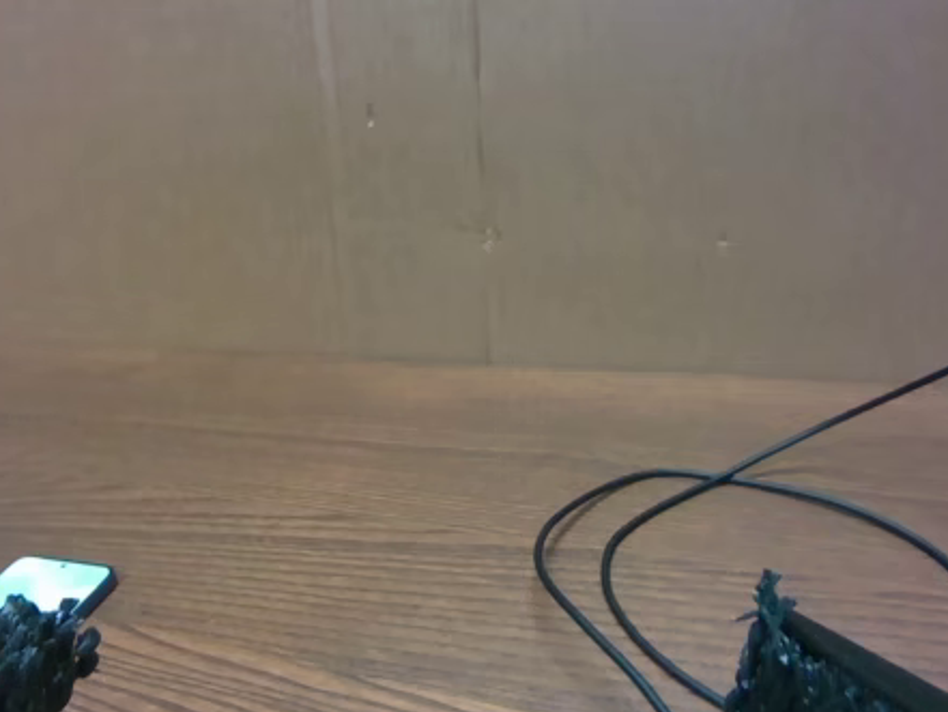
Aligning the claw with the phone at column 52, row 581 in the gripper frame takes 21.3cm left and 20.5cm down.
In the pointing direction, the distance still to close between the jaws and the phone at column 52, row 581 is 25.0cm.
